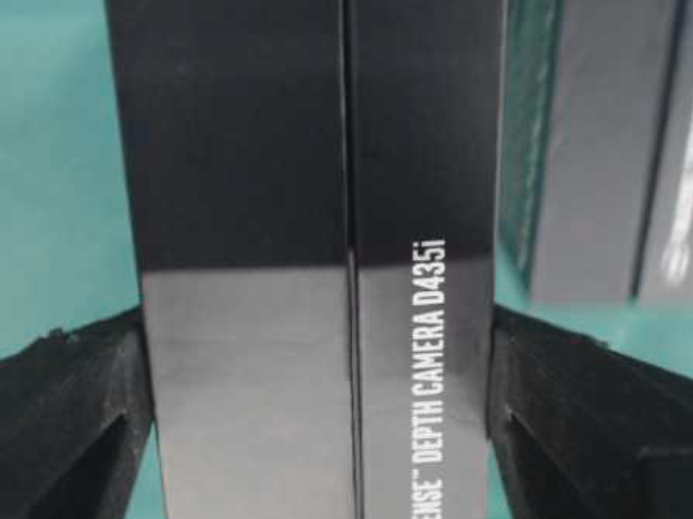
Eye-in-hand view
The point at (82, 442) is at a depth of 12.2 cm.
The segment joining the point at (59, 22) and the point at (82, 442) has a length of 26.5 cm.
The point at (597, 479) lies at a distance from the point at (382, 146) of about 5.4 cm.
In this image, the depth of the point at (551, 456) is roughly 12.8 cm.
